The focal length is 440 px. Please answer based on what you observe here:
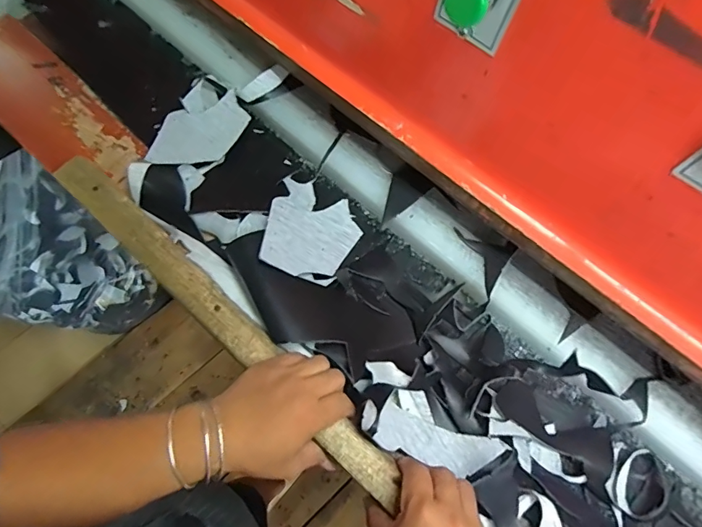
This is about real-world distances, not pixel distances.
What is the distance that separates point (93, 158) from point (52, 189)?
462 millimetres

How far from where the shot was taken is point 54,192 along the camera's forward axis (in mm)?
873

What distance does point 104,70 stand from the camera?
608 millimetres

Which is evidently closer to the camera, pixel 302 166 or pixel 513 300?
pixel 513 300

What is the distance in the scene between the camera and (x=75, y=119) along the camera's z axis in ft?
1.742

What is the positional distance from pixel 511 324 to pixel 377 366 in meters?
0.157

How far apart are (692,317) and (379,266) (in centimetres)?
29.0

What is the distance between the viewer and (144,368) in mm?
1260

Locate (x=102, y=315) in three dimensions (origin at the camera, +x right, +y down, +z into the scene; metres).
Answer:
(-0.666, 0.138, 1.147)

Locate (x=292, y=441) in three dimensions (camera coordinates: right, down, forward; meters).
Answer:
(-0.048, 0.146, 0.362)

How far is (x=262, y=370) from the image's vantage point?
388 mm

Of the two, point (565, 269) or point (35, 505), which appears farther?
point (565, 269)

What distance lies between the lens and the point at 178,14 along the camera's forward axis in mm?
614

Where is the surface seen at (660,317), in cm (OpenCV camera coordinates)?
(28.3, 5.0, 42.7)

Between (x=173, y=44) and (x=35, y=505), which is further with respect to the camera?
(x=173, y=44)

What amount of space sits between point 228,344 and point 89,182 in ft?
0.799

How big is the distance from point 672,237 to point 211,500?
0.578m

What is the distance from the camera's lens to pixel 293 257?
473mm

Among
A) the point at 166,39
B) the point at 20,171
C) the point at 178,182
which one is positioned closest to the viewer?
the point at 178,182

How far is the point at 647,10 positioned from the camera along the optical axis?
274 mm

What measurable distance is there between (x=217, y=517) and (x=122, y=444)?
0.288 metres

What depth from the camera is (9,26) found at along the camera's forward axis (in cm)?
60.0

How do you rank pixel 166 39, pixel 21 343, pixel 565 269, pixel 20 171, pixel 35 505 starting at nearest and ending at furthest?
1. pixel 35 505
2. pixel 565 269
3. pixel 166 39
4. pixel 20 171
5. pixel 21 343
